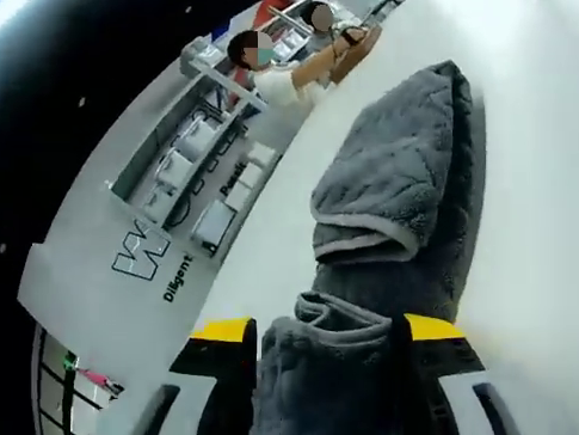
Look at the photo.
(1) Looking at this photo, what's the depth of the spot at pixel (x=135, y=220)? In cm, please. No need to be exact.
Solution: 230 centimeters
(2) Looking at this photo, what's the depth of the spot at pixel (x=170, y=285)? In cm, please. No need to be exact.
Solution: 234 centimeters
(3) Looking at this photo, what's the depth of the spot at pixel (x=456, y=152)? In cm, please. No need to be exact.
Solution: 13 centimeters
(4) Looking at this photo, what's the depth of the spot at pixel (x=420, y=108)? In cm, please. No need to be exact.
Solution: 15 centimeters
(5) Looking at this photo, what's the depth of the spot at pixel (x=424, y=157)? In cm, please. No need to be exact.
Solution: 13 centimeters
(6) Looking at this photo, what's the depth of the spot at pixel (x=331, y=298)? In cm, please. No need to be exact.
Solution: 16 centimeters
